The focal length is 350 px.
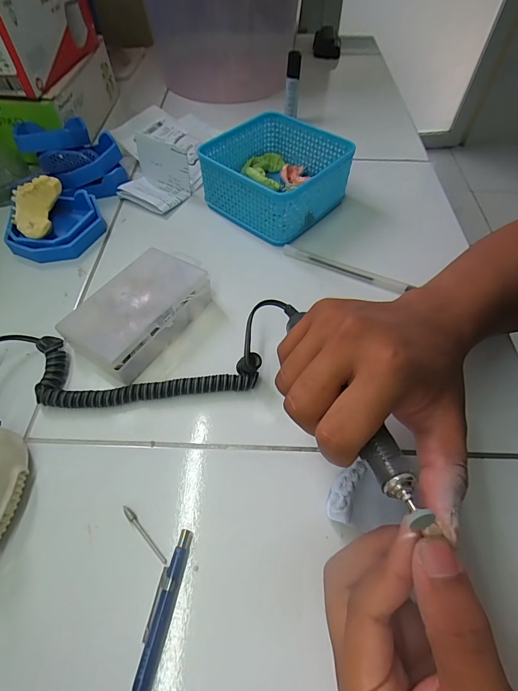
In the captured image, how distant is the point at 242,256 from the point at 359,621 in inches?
12.49

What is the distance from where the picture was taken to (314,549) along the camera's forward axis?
0.225 metres

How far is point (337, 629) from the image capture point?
0.158m

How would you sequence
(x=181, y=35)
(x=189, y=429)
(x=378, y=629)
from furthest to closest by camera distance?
1. (x=181, y=35)
2. (x=189, y=429)
3. (x=378, y=629)

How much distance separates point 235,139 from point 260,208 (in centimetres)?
11.3

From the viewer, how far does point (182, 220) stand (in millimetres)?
402

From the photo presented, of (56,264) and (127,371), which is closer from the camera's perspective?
(127,371)

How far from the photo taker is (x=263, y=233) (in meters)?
0.377

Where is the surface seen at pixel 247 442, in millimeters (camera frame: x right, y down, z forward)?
(-8, 73, 264)

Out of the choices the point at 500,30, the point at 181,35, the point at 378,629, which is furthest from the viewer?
the point at 500,30

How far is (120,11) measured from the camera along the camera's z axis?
29.31 inches

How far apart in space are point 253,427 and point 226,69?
34.41 inches

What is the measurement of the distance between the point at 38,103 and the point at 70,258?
19.5 cm

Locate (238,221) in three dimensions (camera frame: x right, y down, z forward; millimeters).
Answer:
(-22, -139, 394)

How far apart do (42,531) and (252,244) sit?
31.2 cm

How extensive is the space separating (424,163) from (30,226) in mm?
483

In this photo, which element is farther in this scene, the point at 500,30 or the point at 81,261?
the point at 500,30

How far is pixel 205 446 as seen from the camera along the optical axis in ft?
0.863

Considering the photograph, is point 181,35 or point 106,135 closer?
point 106,135

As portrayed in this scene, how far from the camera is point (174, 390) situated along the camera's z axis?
0.279 meters

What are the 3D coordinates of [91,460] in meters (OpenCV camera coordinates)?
(-0.123, 0.084, 0.257)

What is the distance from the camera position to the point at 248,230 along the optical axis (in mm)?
392

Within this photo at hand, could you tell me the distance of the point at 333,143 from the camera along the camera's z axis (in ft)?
1.284
